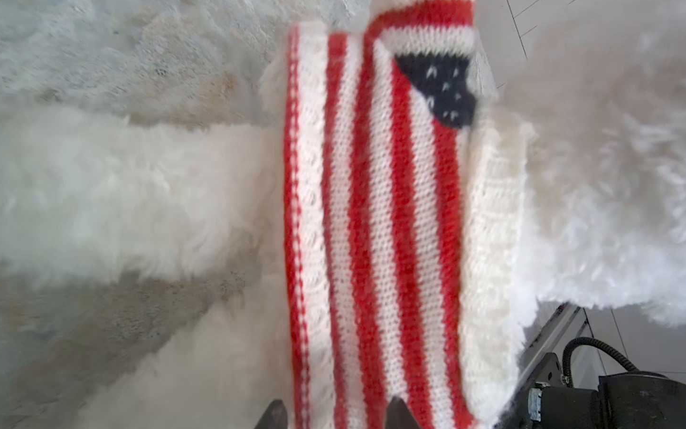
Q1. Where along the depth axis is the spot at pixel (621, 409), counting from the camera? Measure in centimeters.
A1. About 30.6 centimeters

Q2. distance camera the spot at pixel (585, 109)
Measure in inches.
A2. About 4.2 inches

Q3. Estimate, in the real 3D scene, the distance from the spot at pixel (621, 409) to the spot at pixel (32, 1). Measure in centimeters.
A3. About 53.5 centimeters

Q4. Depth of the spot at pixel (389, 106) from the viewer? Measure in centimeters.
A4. About 10.9 centimeters

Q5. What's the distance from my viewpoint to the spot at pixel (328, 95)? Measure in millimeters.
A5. About 112 millimeters

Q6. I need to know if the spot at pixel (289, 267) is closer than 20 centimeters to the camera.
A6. Yes

